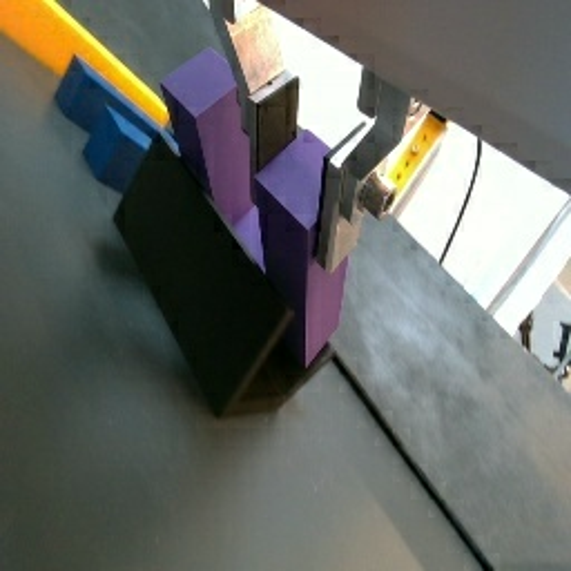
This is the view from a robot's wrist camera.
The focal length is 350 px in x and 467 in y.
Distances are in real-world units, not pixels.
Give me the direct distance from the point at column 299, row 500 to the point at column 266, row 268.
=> 8.2cm.
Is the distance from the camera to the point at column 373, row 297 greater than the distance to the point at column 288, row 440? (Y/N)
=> Y.
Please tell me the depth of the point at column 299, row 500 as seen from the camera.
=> 16.0cm.
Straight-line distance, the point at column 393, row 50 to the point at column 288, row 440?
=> 15.6cm.
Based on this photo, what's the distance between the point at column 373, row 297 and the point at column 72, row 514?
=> 37.2cm.
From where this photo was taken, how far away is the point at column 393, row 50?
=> 6.7cm.
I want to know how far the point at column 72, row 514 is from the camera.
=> 8.4cm.
